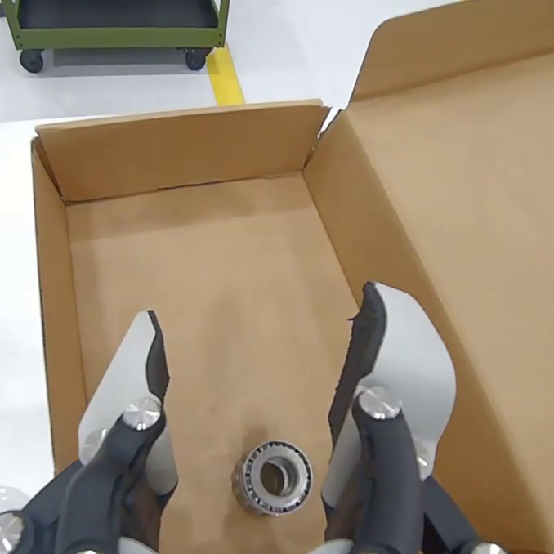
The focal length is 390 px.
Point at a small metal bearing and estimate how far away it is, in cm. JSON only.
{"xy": [271, 479], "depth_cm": 21.5}
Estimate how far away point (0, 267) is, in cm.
27.7
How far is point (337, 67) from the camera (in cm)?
129.9
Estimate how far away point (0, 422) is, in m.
0.23
